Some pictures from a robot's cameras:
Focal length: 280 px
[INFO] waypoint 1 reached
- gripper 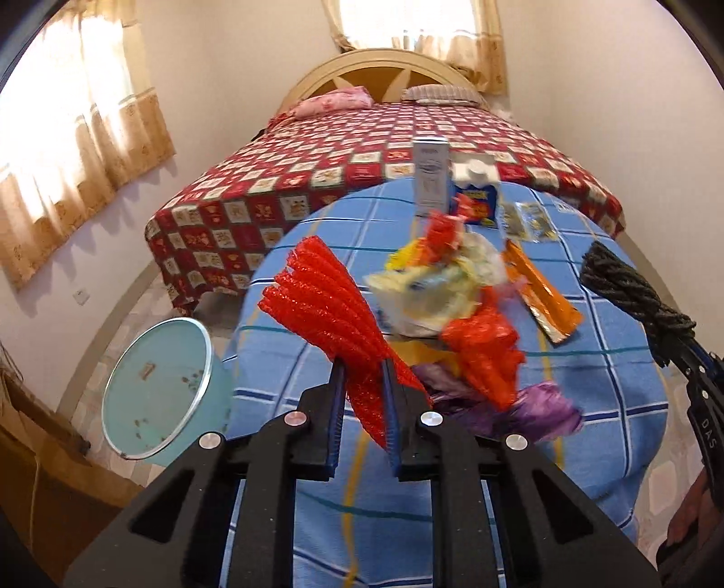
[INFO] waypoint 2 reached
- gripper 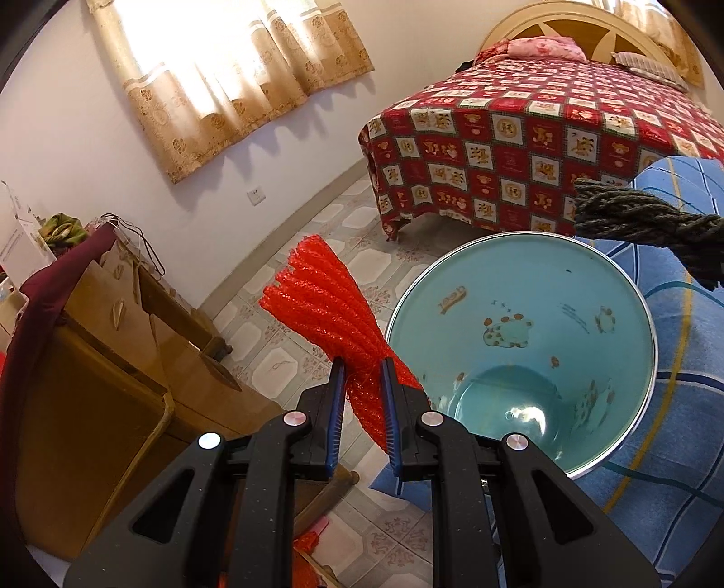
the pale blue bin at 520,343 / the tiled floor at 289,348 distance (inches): 36.0
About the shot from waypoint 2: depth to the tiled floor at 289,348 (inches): 42.5
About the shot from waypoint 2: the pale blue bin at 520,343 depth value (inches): 13.0
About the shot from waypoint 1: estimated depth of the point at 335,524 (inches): 6.1
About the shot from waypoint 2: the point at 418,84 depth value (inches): 76.6
